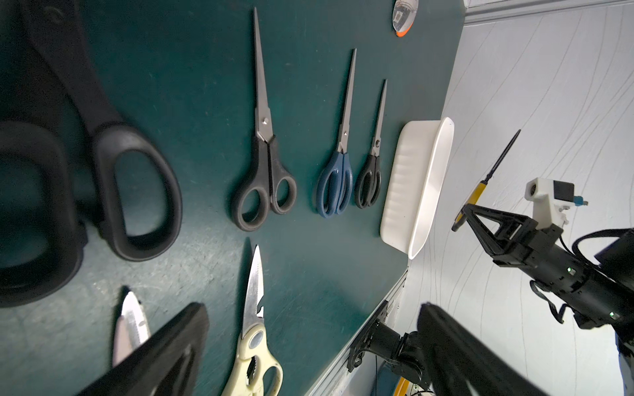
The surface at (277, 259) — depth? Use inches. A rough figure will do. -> 8 in.
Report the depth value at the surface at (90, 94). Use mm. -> Estimated at 88 mm.
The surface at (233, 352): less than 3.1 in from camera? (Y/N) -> N
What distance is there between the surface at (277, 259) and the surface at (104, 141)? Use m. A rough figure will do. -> It comes to 0.15 m.
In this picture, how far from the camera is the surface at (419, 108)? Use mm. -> About 446 mm.
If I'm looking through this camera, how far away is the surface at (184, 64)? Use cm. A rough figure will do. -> Maybe 12 cm.
